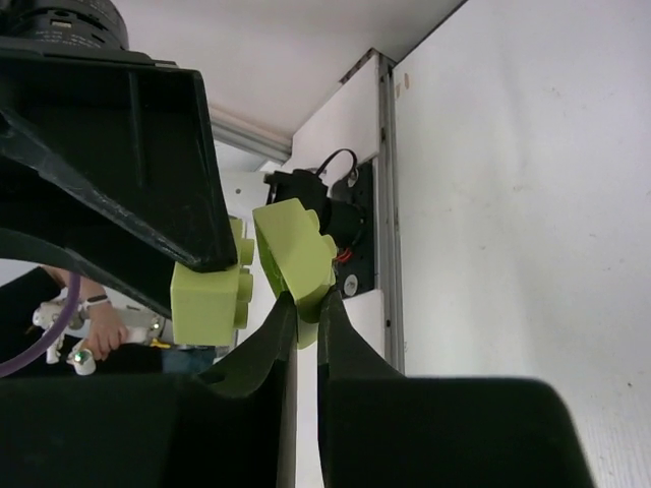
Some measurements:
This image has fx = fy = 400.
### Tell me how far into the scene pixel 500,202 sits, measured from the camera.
39.1 cm

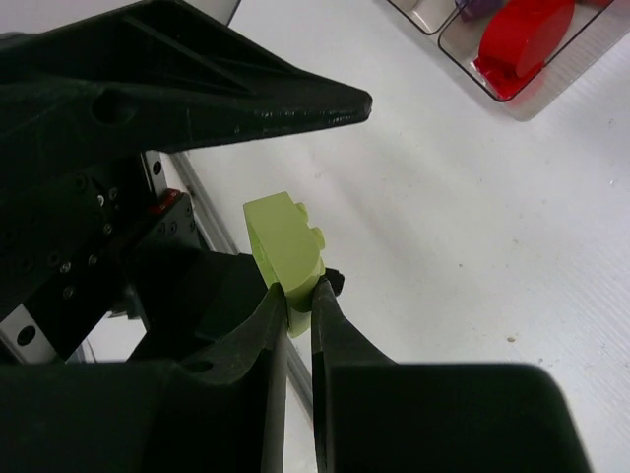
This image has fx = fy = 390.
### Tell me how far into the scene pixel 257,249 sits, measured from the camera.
15.8 cm

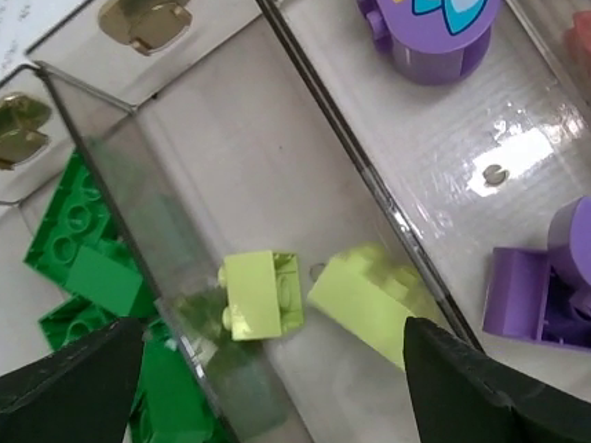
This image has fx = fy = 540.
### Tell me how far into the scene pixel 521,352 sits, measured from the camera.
20.0 cm

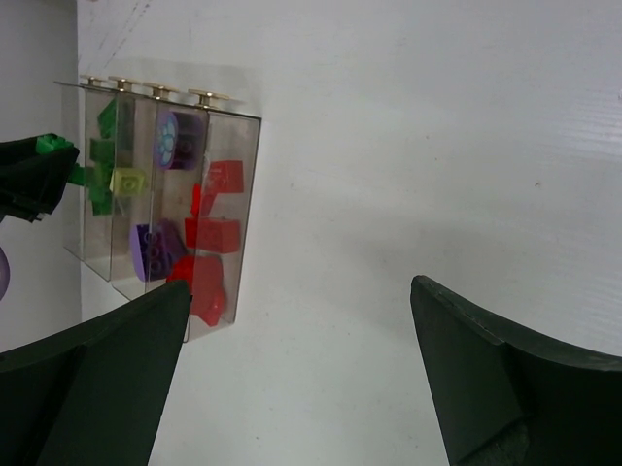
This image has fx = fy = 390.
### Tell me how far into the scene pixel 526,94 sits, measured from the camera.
22.4 cm

